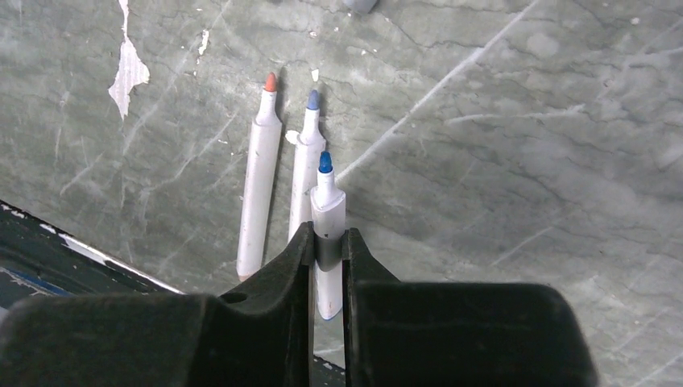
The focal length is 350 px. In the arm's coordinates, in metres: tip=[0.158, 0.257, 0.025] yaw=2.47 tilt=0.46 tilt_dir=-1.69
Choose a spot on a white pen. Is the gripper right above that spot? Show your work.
White pen: at (326, 201)
Where the gripper would land: (345, 213)
Offset right in the image ≈ 0.001 m
Offset up in the image ≈ 0.024 m
Image right, in the arm's axes = (cos(yaw), sin(yaw)) = (cos(2.47), sin(2.47)) = (-0.783, 0.622)
Image up, in the arm's axes = (-sin(yaw), cos(yaw)) = (-0.622, -0.783)
Move = offset right × image right + offset up × image up = 0.001 × (-0.783, 0.622) + 0.024 × (-0.622, -0.783) = (-0.016, -0.018) m
Target = tip + move = (0.158, 0.257) + (-0.016, -0.018) = (0.142, 0.239) m
Distance to move = √((-0.016)² + (-0.018)²) = 0.024 m
Lined up (within 0.02 m)? 0.024 ≥ 0.02, so no
